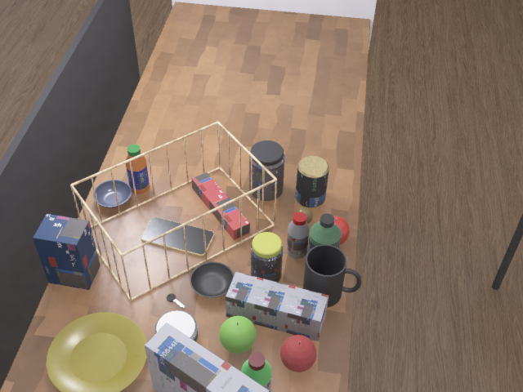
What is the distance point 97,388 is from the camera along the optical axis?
1292 millimetres

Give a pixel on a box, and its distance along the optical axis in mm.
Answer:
(67, 251), 1375 mm

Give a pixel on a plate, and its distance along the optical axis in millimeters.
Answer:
[96,354], 1351 millimeters

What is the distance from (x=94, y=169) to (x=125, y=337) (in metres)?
0.929

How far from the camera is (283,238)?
157.4cm

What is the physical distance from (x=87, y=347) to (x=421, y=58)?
8.857 feet

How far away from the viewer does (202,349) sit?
1190 millimetres

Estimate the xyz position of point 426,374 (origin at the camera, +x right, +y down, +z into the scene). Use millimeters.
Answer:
(554, 598, 2275)

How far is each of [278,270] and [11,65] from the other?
2539 millimetres

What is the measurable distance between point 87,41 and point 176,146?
0.481 meters

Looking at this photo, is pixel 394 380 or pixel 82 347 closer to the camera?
pixel 82 347

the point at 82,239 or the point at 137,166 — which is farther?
the point at 137,166

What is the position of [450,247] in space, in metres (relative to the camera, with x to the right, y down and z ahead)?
(0.742, 0.200, 2.664)

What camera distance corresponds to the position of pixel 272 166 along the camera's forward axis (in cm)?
157.3

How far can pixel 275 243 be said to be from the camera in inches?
55.65

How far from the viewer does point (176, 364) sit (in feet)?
3.833

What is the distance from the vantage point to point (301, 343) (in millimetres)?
1304

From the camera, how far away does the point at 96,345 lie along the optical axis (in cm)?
136.5

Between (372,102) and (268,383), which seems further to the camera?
(372,102)
